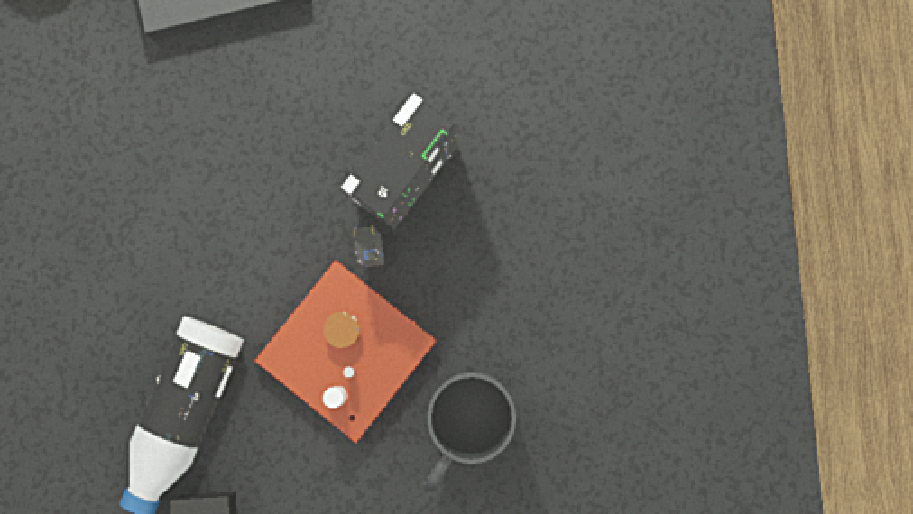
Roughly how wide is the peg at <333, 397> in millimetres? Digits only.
16

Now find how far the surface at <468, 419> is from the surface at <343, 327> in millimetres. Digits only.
135

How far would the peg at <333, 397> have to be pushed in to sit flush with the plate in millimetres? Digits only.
38

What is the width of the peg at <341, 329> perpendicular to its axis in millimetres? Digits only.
30

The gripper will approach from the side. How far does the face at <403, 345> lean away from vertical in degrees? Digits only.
90

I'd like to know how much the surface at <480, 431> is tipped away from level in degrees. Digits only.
0

